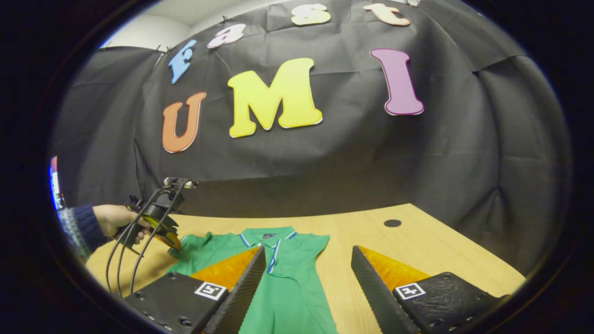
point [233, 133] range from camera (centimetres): 62
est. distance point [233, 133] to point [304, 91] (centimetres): 31
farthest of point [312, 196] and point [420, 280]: point [312, 196]
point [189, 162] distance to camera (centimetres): 66
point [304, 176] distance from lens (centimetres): 58
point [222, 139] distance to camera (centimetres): 63
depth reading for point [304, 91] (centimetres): 56
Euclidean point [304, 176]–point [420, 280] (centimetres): 53
